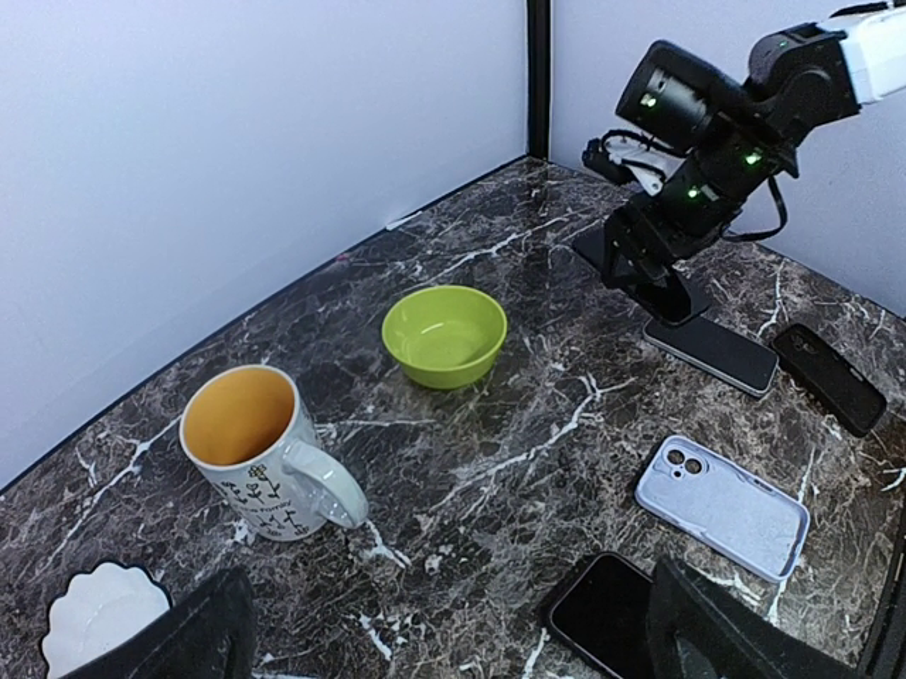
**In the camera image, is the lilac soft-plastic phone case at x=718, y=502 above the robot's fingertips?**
yes

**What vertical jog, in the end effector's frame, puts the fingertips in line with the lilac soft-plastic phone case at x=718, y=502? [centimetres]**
down: 16.7

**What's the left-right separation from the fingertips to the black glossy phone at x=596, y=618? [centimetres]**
right: 10.1

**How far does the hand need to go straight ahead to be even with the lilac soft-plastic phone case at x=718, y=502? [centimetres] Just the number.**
19.2

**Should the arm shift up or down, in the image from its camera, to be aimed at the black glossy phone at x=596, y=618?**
down

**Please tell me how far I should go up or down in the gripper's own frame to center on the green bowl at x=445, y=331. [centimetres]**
down: 10.1

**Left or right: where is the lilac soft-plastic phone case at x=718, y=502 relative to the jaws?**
right

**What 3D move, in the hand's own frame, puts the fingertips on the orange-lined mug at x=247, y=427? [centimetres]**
left: 15.2 / down: 11.4 / forward: 22.8

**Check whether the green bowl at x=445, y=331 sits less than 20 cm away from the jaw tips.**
no

